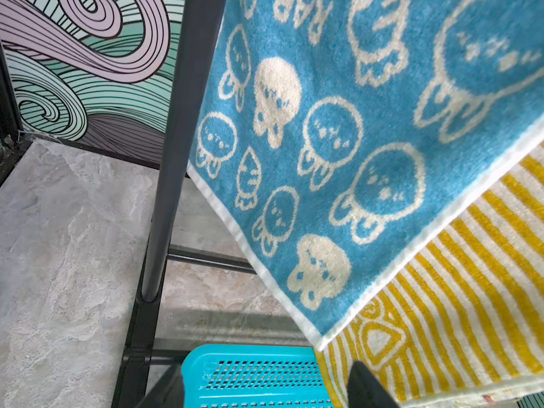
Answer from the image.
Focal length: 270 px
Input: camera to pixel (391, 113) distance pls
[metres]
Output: Somewhere near 0.172 m.
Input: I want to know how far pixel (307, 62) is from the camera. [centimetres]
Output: Around 20.6 cm.
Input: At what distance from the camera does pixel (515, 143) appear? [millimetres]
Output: Roughly 128 mm from the viewpoint.
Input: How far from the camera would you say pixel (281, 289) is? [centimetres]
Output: Pixel (281, 289) sits about 25.8 cm away.
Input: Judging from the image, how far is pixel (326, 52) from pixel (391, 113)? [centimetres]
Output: They're about 6.2 cm apart.
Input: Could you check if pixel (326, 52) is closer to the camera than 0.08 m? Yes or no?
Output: no
